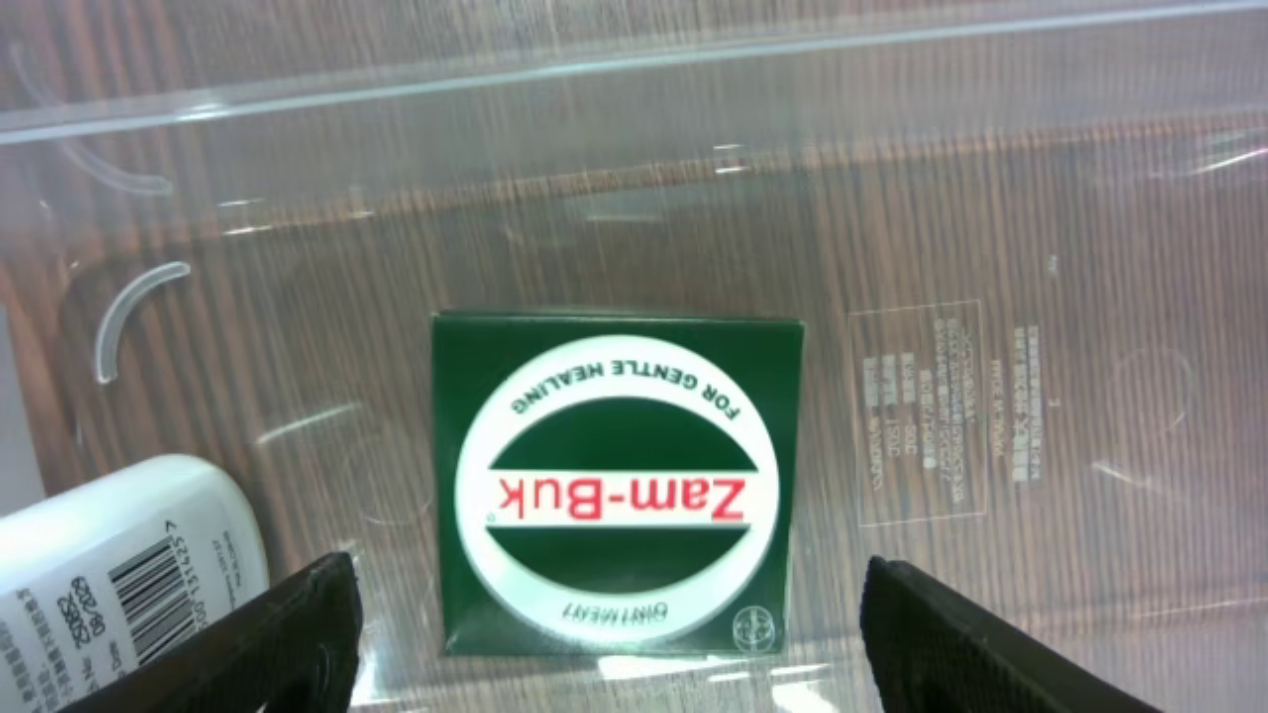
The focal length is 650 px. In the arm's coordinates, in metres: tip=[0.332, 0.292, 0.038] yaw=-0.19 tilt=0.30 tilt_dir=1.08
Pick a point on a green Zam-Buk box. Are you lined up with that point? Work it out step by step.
Green Zam-Buk box: at (619, 416)
Going straight down, the gripper lands at: (618, 538)
Gap right in the image ≈ 0.001 m
Gap up in the image ≈ 0.022 m
Image right, in the arm's axes = (cos(yaw), sin(yaw)) = (cos(-0.19), sin(-0.19)) = (0.982, -0.189)
Image up, in the arm's axes = (-sin(yaw), cos(yaw)) = (0.189, 0.982)
Move = gap right * image right + gap up * image up = 0.001 * (0.982, -0.189) + 0.022 * (0.189, 0.982) = (0.005, 0.021) m
New position = tip + move = (0.332, 0.292) + (0.005, 0.021) = (0.337, 0.313) m
Distance to move = sqrt(0.005^2 + 0.021^2) = 0.022 m
Lined up (within 0.02 m)? 0.022 >= 0.02, so no
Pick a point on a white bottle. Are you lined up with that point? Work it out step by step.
White bottle: at (133, 553)
Going straight down, the gripper lands at: (618, 538)
Gap right in the image ≈ -0.082 m
Gap up in the image ≈ -0.002 m
Image right, in the arm's axes = (cos(yaw), sin(yaw)) = (cos(-0.19), sin(-0.19)) = (0.982, -0.189)
Image up, in the arm's axes = (-sin(yaw), cos(yaw)) = (0.189, 0.982)
Move = gap right * image right + gap up * image up = -0.082 * (0.982, -0.189) + (-0.002) * (0.189, 0.982) = (-0.081, 0.014) m
New position = tip + move = (0.332, 0.292) + (-0.081, 0.014) = (0.251, 0.306) m
Distance to move = sqrt((-0.081)^2 + 0.014^2) = 0.082 m
Lined up (within 0.02 m)? 0.082 >= 0.02, so no
